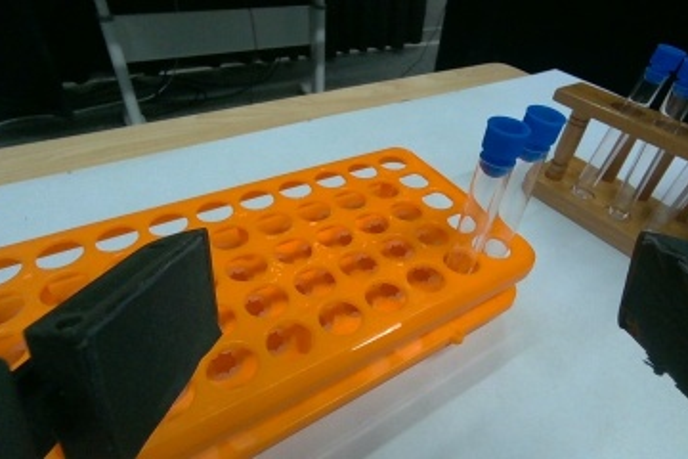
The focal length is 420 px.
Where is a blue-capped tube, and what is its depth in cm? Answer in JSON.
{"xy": [505, 136], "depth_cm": 15.1}
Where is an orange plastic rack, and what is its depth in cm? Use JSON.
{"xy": [346, 301], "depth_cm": 17.5}
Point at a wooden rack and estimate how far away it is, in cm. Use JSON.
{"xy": [597, 104], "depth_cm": 27.7}
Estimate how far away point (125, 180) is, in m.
0.301
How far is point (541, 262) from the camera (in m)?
0.279
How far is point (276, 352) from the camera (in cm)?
16.0
